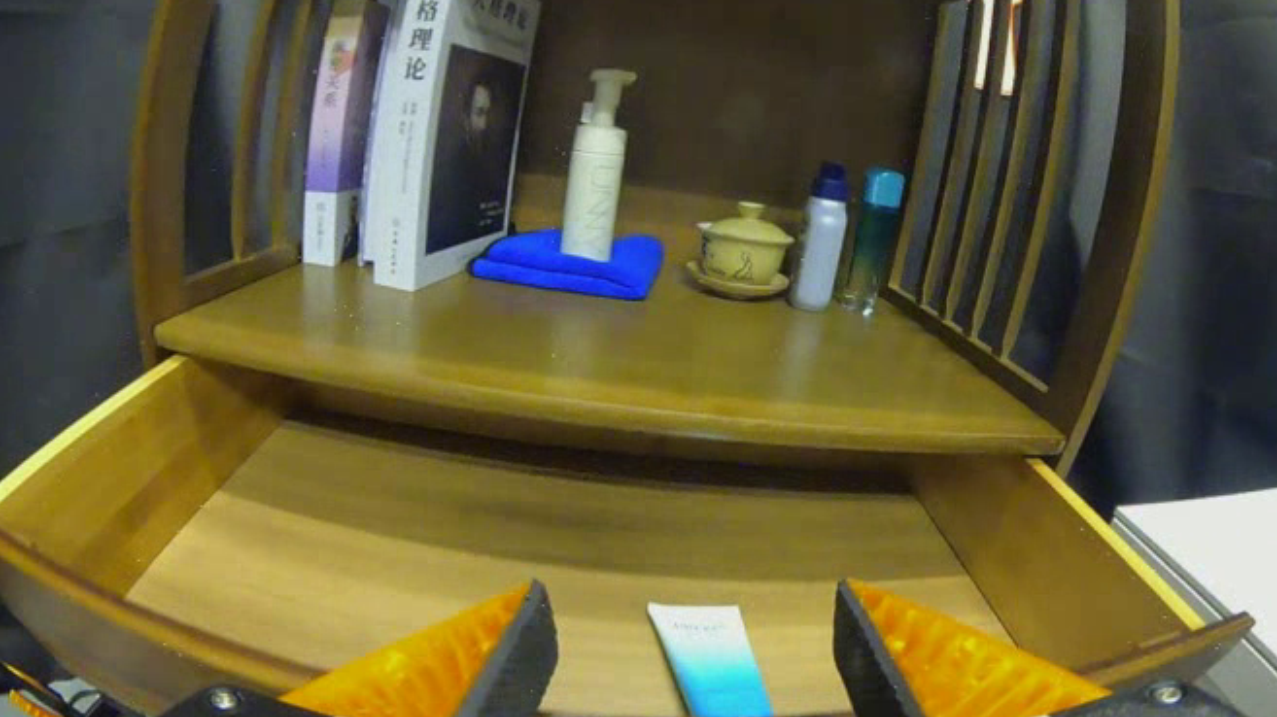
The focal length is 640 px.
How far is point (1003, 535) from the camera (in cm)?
32.5
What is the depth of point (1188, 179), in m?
0.864
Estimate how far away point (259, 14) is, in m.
0.296
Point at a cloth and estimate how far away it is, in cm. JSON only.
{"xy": [525, 257], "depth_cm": 46.9}
